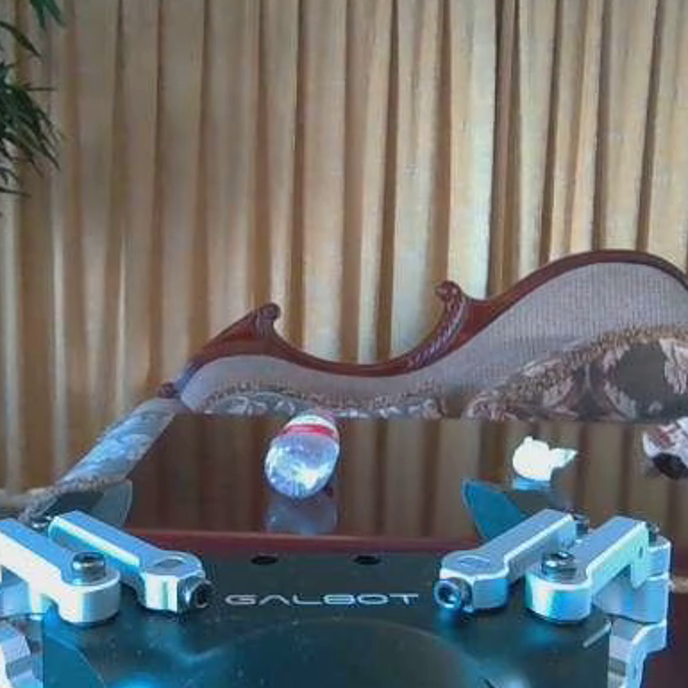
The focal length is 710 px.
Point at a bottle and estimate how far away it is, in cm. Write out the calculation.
Pixel: (302, 454)
Endpoints: (267, 454), (338, 454)
Span in pixels = 338 - 267 = 71 px
Real span: about 7.3 cm
Depth = focal length * real span / span in pixels = 710 * 7.3 / 71 = 73.0 cm
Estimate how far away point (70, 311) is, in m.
2.799
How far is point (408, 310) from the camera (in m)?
2.741
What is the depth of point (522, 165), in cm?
269.2
